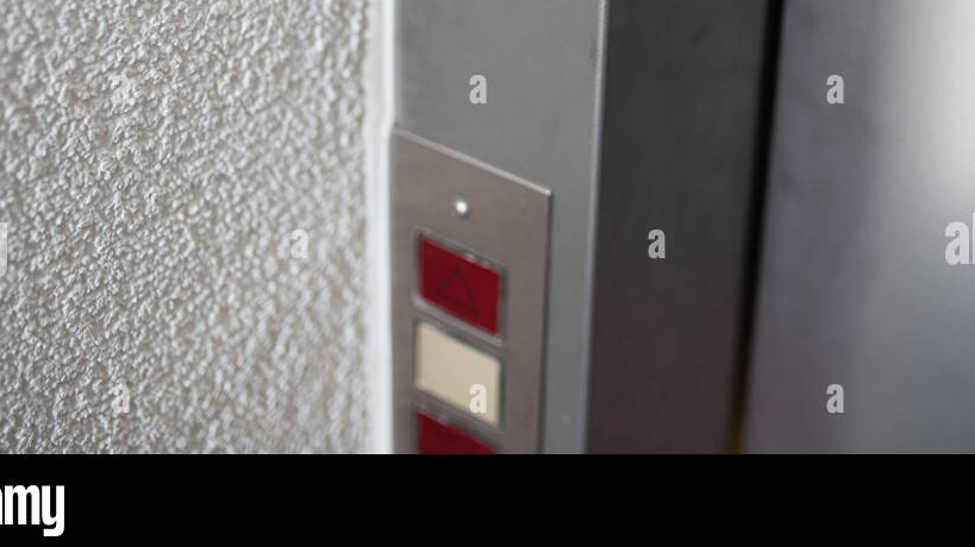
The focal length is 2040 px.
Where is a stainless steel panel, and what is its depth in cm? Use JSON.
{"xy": [493, 239], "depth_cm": 96.9}
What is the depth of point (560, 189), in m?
0.94
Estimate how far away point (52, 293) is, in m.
0.86
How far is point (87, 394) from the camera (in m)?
0.89
